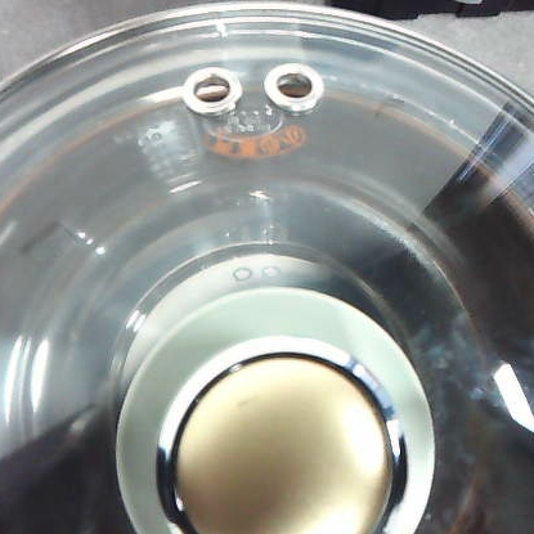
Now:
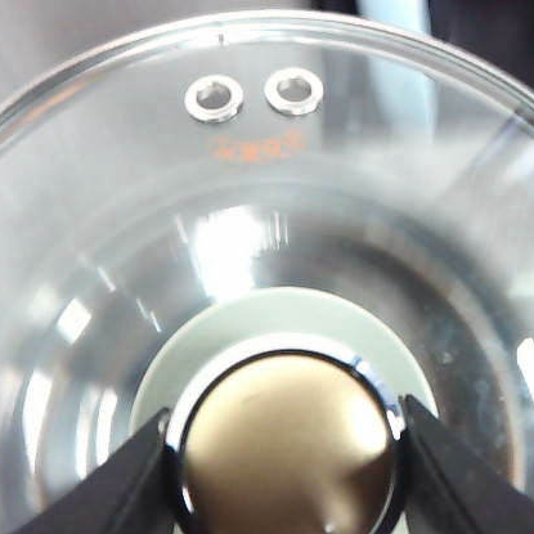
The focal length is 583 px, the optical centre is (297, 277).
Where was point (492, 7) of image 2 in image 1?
out of view
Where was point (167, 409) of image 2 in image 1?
moved
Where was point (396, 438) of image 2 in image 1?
moved
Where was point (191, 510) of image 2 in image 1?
moved
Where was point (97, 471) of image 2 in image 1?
on the gripper
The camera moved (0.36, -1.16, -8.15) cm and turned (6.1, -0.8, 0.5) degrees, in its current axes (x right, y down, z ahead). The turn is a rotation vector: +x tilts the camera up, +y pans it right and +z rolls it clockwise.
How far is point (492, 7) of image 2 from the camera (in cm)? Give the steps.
Match in image 1: out of view, so can't triangulate
Depth: about 44.5 cm
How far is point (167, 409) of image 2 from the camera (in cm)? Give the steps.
Match in image 1: it moved, so can't triangulate
Depth: about 11.7 cm
